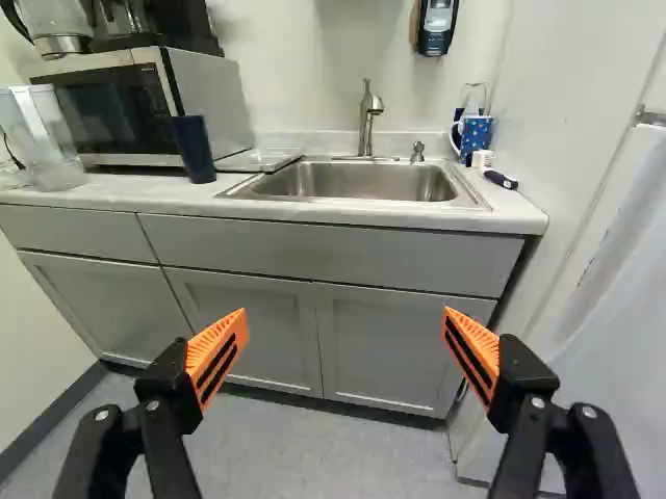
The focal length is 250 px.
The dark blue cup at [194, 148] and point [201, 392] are 0.70 m apart.
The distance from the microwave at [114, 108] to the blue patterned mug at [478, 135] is 1.10 m.
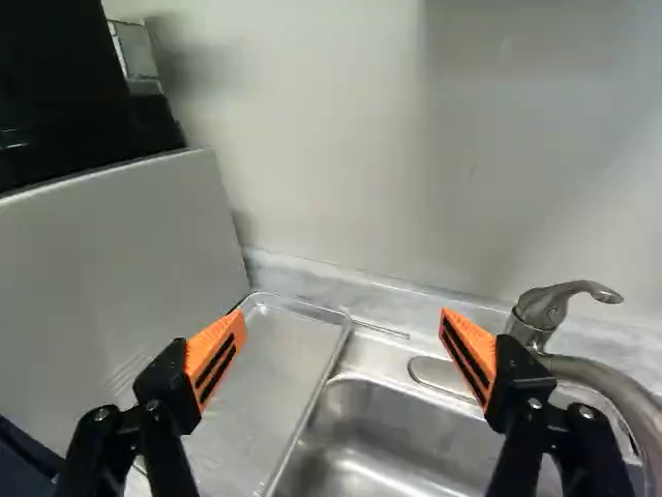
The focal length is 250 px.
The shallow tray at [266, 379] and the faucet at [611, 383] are 0.41 m apart.
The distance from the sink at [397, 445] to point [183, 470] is 0.46 m.
